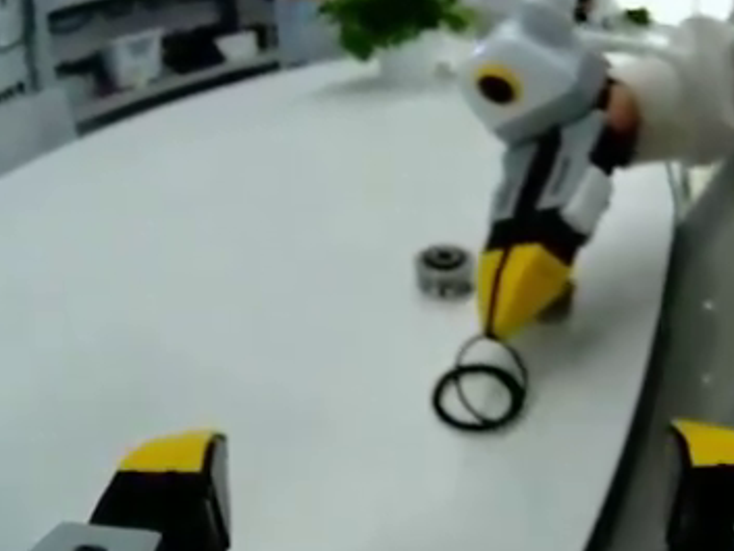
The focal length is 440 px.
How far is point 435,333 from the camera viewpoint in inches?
10.68

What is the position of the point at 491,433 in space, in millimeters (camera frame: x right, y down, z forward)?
(59, 80, 206)

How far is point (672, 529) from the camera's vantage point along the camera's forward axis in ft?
0.230

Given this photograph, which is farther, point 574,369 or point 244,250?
point 244,250

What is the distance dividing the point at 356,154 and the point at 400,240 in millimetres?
233

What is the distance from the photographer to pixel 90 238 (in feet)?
1.434

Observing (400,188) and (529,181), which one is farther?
(400,188)

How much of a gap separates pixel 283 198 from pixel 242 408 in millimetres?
279

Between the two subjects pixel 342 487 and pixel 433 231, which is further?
pixel 433 231

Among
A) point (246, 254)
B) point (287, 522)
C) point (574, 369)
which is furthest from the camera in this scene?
point (246, 254)

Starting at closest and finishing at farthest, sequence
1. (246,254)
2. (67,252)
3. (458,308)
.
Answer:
(458,308) < (246,254) < (67,252)

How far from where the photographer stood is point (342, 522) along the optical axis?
175 mm

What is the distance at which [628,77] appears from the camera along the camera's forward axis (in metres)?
0.228

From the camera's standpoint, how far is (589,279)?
0.297m

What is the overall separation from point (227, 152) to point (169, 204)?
174 millimetres

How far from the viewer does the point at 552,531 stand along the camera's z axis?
0.156m

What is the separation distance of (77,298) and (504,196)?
1.191 ft

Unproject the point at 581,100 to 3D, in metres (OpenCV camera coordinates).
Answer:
(0.115, -0.095, 0.208)

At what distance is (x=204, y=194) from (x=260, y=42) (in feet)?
8.571

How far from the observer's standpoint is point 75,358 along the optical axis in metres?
0.273

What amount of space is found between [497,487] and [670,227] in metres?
0.309

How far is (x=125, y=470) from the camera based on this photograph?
3.44 inches

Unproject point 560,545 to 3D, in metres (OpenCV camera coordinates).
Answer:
(0.075, 0.118, 0.149)
